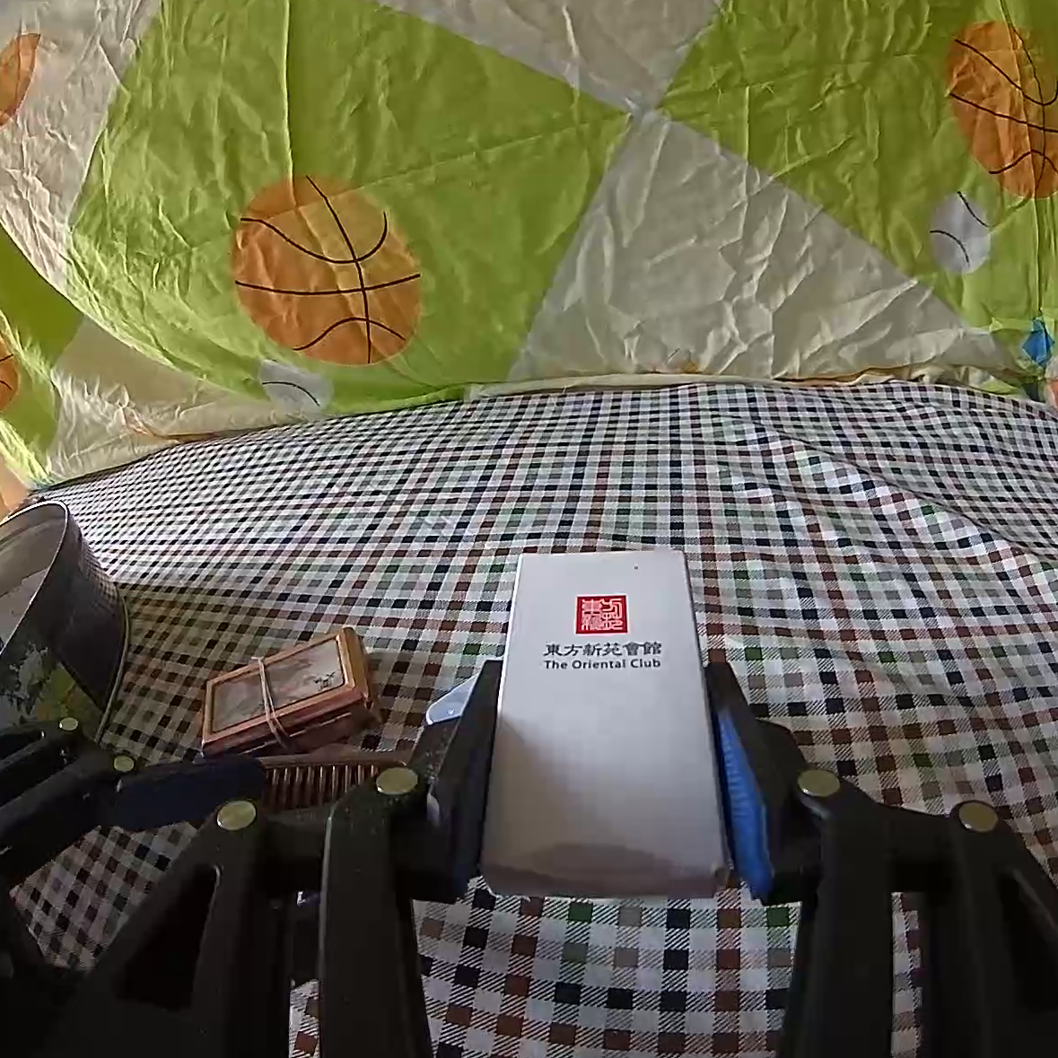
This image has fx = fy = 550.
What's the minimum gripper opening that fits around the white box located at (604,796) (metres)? 0.040 m
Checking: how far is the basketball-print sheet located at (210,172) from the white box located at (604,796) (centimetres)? 47.1 cm
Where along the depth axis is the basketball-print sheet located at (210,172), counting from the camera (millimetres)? 268 mm
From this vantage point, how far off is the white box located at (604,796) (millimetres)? 87 mm
